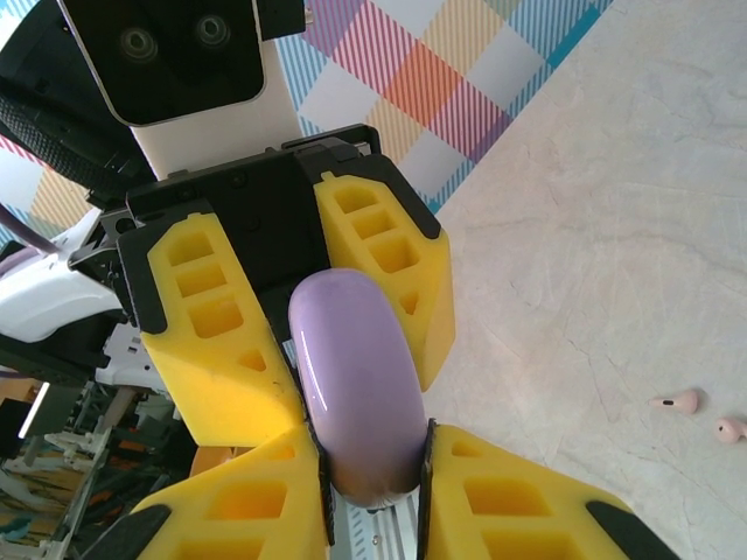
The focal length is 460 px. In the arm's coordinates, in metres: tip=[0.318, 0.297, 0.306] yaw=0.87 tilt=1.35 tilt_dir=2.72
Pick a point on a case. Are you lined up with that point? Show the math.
Case: at (356, 368)
Where the gripper would land if it went straight down: (375, 454)
Gap right in the image ≈ 0.017 m, ignoring height (the point only appears left of the landing spot because of the viewpoint)
Gap up in the image ≈ 0.005 m
Image right, in the arm's axes = (cos(yaw), sin(yaw)) = (cos(0.87), sin(0.87)) = (0.645, 0.764)
Image up, in the arm's axes = (-sin(yaw), cos(yaw)) = (-0.764, 0.645)
Move = gap right × image right + gap up × image up = 0.017 × (0.645, 0.764) + 0.005 × (-0.764, 0.645) = (0.007, 0.016) m
Goal = tip + move = (0.318, 0.297) + (0.007, 0.016) = (0.325, 0.313) m
Distance to move = √(0.007² + 0.016²) = 0.017 m
Lined up (within 0.02 m)? 0.017 < 0.02, so yes
